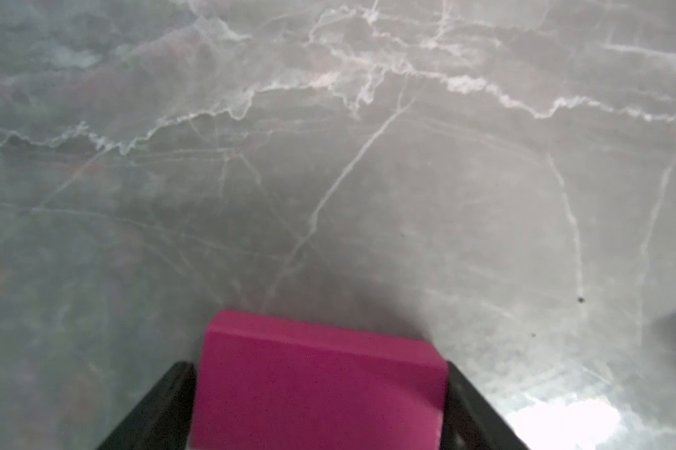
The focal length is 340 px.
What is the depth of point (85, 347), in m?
0.100
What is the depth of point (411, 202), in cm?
10.1
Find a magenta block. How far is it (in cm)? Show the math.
Location: (312, 396)
Opposite edges: (198, 377), (442, 416)
Size in the image = sqrt((442 - 198)^2 + (416 - 377)^2) = 247 px
Actual size: about 5.9 cm
Depth = focal length * actual size / size in the image = 340 * 5.9 / 247 = 8.1 cm
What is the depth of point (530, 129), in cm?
10.2
